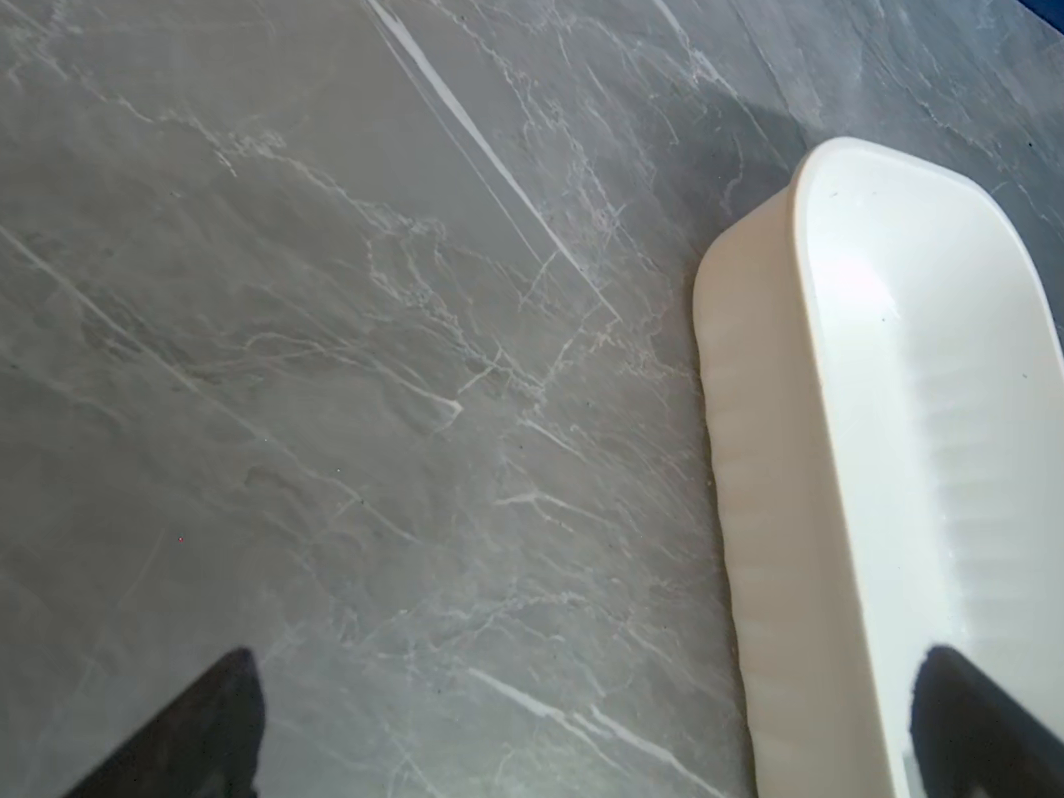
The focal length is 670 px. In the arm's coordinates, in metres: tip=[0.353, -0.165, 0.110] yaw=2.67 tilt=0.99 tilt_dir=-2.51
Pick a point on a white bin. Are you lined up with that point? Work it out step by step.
White bin: at (759, 493)
Going straight down, the gripper lands at: (375, 651)
Offset right in the picture ~ 0.111 m
Offset up in the picture ~ 0.041 m
Picture right, in the arm's axes = (cos(yaw), sin(yaw)) = (cos(2.67), sin(2.67)) = (-0.891, 0.454)
Picture up, in the arm's axes = (-sin(yaw), cos(yaw)) = (-0.454, -0.891)
Move = offset right * picture right + offset up * picture up = 0.111 * (-0.891, 0.454) + 0.041 * (-0.454, -0.891) = (-0.118, 0.014) m
New position = tip + move = (0.353, -0.165) + (-0.118, 0.014) = (0.235, -0.151) m
Distance to move = sqrt((-0.118)**2 + 0.014**2) = 0.119 m
Lined up (within 0.02 m)? 0.119 >= 0.02, so no
